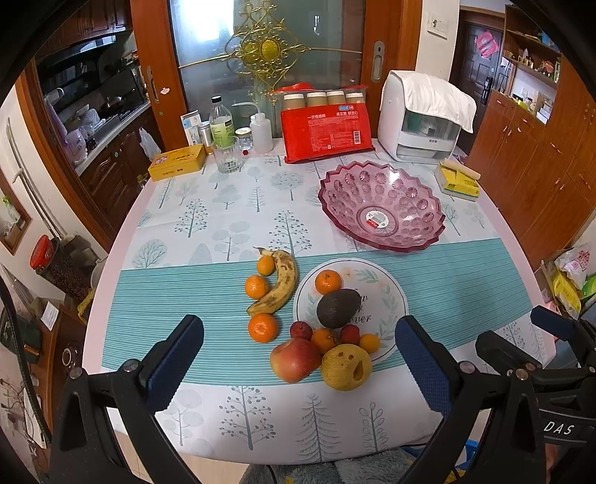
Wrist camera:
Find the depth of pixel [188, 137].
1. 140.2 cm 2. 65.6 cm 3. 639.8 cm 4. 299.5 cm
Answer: 2.
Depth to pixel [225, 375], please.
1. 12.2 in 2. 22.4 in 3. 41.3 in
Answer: 1.
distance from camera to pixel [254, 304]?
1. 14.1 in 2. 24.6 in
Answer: 1.
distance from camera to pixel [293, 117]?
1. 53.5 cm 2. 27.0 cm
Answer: 1.
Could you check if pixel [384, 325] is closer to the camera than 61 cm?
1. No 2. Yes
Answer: 2.
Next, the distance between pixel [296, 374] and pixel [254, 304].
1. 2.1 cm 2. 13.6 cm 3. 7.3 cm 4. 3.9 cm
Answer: 2.
